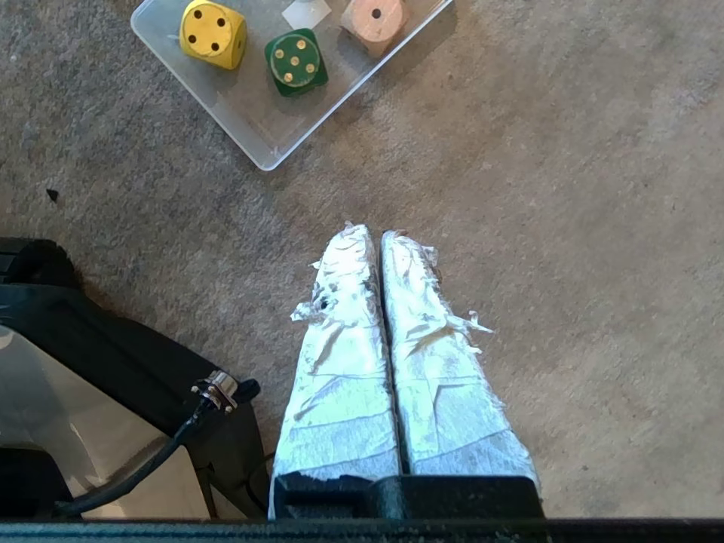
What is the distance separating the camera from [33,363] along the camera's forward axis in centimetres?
31.3

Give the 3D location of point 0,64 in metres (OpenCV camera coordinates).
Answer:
(-0.379, -0.217, 0.481)

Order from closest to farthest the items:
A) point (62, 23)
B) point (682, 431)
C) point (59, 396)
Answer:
point (59, 396), point (62, 23), point (682, 431)

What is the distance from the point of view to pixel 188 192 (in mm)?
529

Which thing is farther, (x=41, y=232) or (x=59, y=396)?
(x=41, y=232)

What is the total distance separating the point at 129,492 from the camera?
1.100 ft

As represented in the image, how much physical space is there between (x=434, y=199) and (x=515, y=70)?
15.5cm

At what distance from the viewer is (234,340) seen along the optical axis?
1.909ft

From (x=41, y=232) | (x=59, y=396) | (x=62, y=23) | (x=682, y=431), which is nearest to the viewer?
(x=59, y=396)

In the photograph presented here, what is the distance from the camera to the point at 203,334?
57.8 centimetres

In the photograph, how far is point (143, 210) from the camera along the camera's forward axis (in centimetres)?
53.2

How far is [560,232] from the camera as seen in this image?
566mm

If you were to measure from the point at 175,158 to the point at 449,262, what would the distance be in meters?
0.328

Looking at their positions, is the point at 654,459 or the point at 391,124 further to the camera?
the point at 654,459

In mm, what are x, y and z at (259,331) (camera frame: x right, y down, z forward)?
(-126, 73, 580)

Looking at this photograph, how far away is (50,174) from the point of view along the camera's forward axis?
0.516 meters

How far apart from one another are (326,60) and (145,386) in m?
0.356

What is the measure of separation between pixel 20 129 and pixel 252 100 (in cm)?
25.5

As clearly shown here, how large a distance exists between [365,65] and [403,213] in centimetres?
15.9

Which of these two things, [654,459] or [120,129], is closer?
[120,129]

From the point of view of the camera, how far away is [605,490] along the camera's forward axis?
2.220 feet

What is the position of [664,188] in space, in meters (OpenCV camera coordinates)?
(0.336, -0.093, 0.559)

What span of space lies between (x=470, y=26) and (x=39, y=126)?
18.37 inches
